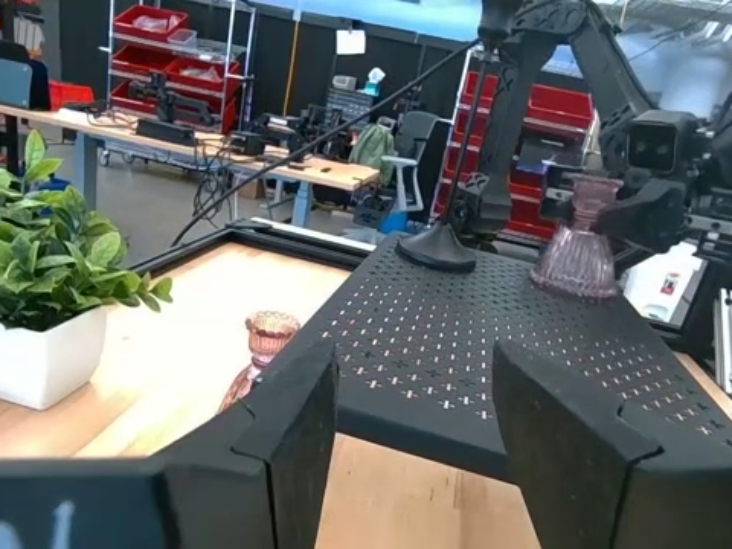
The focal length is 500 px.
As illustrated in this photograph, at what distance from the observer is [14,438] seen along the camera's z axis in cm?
31.8

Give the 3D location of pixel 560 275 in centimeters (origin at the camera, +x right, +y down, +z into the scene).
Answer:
(15.1, 0.1, 38.2)

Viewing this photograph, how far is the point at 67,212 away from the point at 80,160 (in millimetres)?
2664

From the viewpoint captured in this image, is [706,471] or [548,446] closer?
[706,471]

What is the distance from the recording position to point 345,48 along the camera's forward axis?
461.1cm

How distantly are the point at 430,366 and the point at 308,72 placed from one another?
16.132 feet

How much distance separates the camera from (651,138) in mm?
423

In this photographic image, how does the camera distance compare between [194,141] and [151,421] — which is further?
[194,141]

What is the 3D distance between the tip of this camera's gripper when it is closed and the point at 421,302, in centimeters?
21.2

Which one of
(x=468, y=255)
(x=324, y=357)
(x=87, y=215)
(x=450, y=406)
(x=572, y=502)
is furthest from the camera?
(x=468, y=255)

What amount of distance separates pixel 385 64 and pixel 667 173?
4591 mm

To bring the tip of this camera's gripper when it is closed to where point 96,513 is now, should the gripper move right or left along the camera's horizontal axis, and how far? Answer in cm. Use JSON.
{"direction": "left", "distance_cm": 3.1}

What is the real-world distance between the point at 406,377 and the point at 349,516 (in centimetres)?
14.7

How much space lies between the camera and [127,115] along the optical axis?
2.48m

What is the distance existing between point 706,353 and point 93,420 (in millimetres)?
773

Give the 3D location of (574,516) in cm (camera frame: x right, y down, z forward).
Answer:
(3.1, 3.6, 7.2)

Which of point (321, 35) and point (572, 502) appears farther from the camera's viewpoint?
point (321, 35)

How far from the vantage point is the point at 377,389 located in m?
0.21

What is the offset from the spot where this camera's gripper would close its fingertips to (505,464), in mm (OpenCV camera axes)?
(38, 48, 66)

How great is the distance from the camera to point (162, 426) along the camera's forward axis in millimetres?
357

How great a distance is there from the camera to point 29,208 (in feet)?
1.04

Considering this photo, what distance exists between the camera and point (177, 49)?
462.3 centimetres

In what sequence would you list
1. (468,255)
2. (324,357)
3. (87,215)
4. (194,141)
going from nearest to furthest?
(324,357) → (87,215) → (468,255) → (194,141)

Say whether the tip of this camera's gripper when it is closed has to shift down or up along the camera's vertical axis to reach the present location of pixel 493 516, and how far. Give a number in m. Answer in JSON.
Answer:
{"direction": "down", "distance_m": 0.147}

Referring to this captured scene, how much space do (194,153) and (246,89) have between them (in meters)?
2.97

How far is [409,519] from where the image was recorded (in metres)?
0.32

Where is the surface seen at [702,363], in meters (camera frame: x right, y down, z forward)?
(0.487, 0.129, 0.700)
